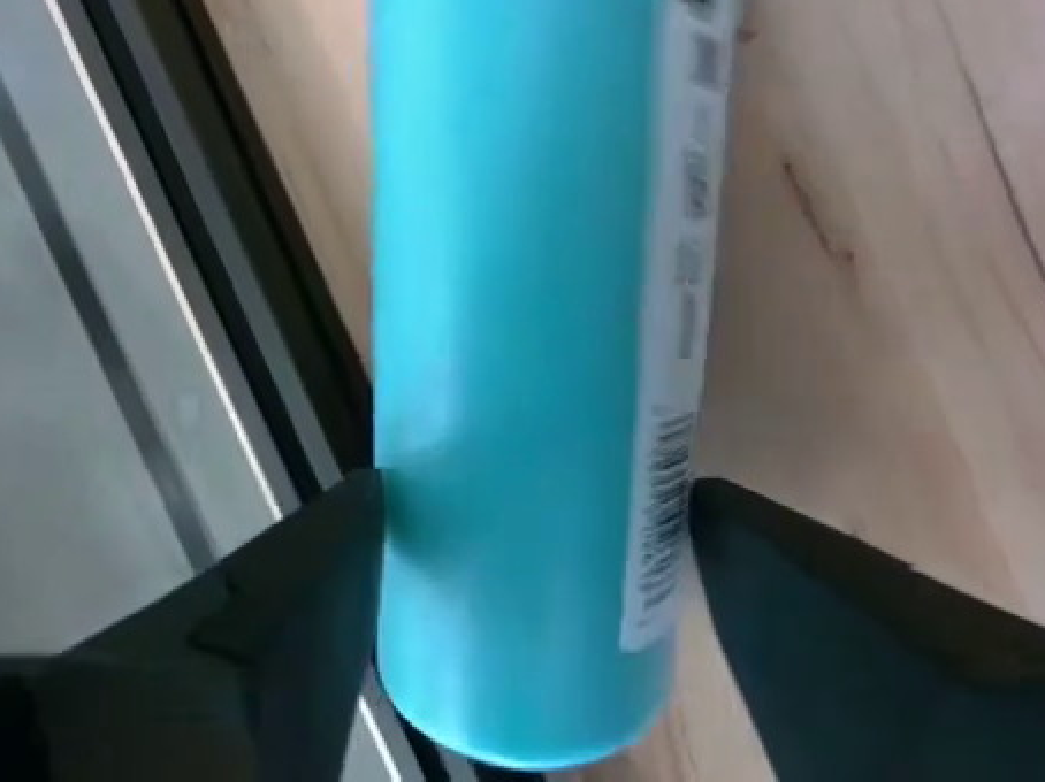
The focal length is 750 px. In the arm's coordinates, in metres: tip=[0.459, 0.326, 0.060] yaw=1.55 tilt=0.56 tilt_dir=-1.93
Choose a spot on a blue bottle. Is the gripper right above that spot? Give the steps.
Blue bottle: pixel (546, 54)
Spot straight below the gripper: (542, 504)
Offset right in the image ≈ 0.008 m
Offset up in the image ≈ 0.058 m
Image right, in the arm's axes = (cos(yaw), sin(yaw)) = (cos(1.55), sin(1.55)) = (0.021, 1.000)
Image up, in the arm's axes = (-sin(yaw), cos(yaw)) = (-1.000, 0.021)
Move = offset right × image right + offset up × image up = 0.008 × (0.021, 1.000) + 0.058 × (-1.000, 0.021) = (-0.058, 0.009) m
Target = tip + move = (0.459, 0.326) + (-0.058, 0.009) = (0.401, 0.335) m
Length of the move = √((-0.058)² + 0.009²) = 0.059 m
Lined up (within 0.02 m)? 0.059 ≥ 0.02, so no
